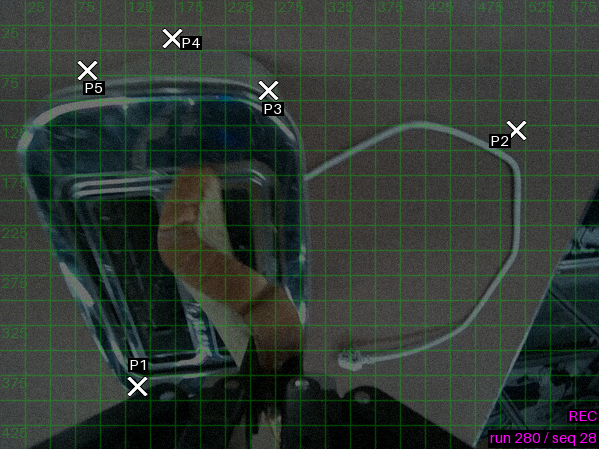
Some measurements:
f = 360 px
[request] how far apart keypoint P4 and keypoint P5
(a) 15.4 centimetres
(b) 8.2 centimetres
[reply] b
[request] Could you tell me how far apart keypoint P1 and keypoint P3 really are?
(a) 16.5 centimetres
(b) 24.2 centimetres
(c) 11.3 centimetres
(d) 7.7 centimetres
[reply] b
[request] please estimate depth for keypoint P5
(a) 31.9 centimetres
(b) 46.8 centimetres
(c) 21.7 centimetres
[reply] a
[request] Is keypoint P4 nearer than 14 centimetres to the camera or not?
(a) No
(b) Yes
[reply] a
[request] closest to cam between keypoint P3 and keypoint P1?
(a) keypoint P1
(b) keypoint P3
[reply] b
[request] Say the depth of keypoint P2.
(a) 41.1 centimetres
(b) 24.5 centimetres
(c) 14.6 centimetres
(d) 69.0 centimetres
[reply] a
